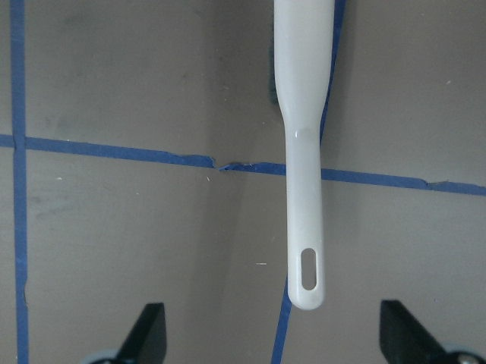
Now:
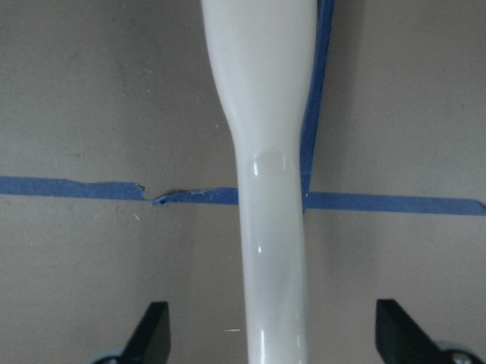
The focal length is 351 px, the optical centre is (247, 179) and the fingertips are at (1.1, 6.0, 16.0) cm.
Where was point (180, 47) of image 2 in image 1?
[246, 75]
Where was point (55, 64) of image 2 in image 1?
[173, 80]
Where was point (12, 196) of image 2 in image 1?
[132, 160]
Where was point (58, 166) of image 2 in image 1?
[164, 143]
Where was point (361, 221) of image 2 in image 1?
[349, 189]
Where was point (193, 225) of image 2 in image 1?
[243, 186]
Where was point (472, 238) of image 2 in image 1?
[420, 206]
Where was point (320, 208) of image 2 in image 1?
[324, 179]
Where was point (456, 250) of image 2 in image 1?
[410, 213]
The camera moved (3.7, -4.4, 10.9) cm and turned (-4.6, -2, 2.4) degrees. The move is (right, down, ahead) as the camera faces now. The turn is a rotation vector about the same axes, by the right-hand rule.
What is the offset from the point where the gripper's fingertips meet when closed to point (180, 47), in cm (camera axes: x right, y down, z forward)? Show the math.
Match in image 1: (246, 75)
Lens distortion: small
With the camera's turn undone = (246, 75) rotated by (4.6, 2, -2.4) degrees = (253, 43)
Shift in x = 253 - 180 = 73 px
Pixels from centre = 253 - 247 = 6 px
Depth = (focal length * move right - pixels from centre * move ahead) / shift = (351 * 3.7 - 6 * 10.9) / 73 = (1298.7 - 65.4) / 73 = 1233.3 / 73 = 16.9 cm
Right of the camera = (x - centre x) * depth / focal length = (180 - 247) * 16.9 / 351 = -3.2 cm
Down from the camera = (y - centre y) * depth / focal length = (47 - 179) * 16.9 / 351 = -6.4 cm
From the fingertips = (right, down, depth) - fingertips = (-3.2, -6.4, 16.9) - (1.1, 6.0, 16.0) = (-4.3, -12.4, 0.9) cm
Would the fingertips close on that exact spot? no
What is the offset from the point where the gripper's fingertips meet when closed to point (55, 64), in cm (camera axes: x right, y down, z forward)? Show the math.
Match in image 1: (173, 80)
Lens distortion: small
With the camera's turn undone = (173, 80) rotated by (4.6, 2, -2.4) degrees = (179, 53)
Shift in x = 179 - 55 = 124 px
Pixels from centre = 179 - 247 = -68 px
Depth = (focal length * move right - pixels from centre * move ahead) / shift = (351 * 3.7 - (-68) * 10.9) / 124 = (1298.7 - (-741.2)) / 124 = 2039.9 / 124 = 16.5 cm
Right of the camera = (x - centre x) * depth / focal length = (55 - 247) * 16.5 / 351 = -9.0 cm
Down from the camera = (y - centre y) * depth / focal length = (64 - 179) * 16.5 / 351 = -5.4 cm
From the fingertips = (right, down, depth) - fingertips = (-9.0, -5.4, 16.5) - (1.1, 6.0, 16.0) = (-10.1, -11.4, 0.5) cm
Would the fingertips close on that exact spot? no
